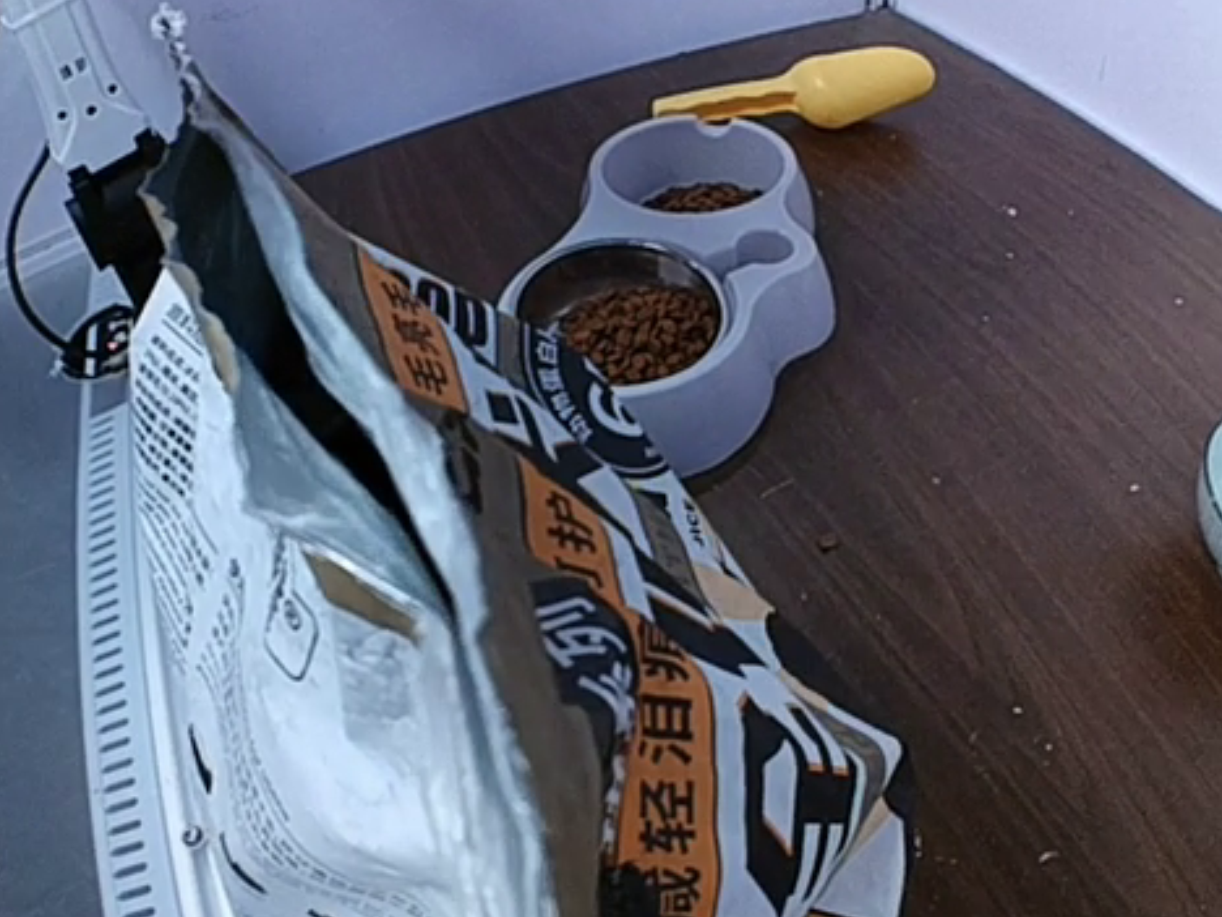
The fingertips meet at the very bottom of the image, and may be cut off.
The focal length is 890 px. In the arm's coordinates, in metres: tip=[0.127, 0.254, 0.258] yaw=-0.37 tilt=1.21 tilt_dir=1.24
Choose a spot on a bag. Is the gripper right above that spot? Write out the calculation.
Bag: pixel (583, 667)
Spot straight below the gripper: (584, 900)
Offset right in the image ≈ 0.001 m
Offset up in the image ≈ 0.026 m
Image right, in the arm's axes = (cos(yaw), sin(yaw)) = (cos(-0.37), sin(-0.37)) = (0.932, -0.362)
Image up, in the arm's axes = (-sin(yaw), cos(yaw)) = (0.362, 0.932)
Move = offset right · image right + offset up · image up = 0.001 · (0.932, -0.362) + 0.026 · (0.362, 0.932) = (0.010, 0.024) m
Goal = tip + move = (0.127, 0.254) + (0.010, 0.024) = (0.137, 0.278) m
Distance to move = √(0.010² + 0.024²) = 0.026 m
Lined up (within 0.02 m)? 0.026 ≥ 0.02, so no
